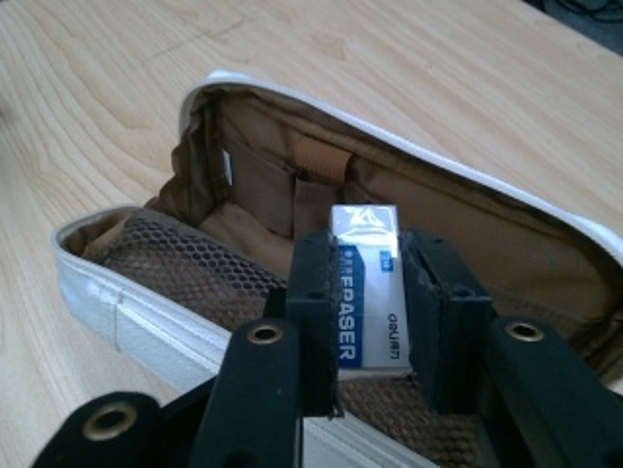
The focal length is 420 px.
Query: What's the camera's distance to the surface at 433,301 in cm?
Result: 7.6 cm
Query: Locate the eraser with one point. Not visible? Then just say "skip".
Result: 365,283
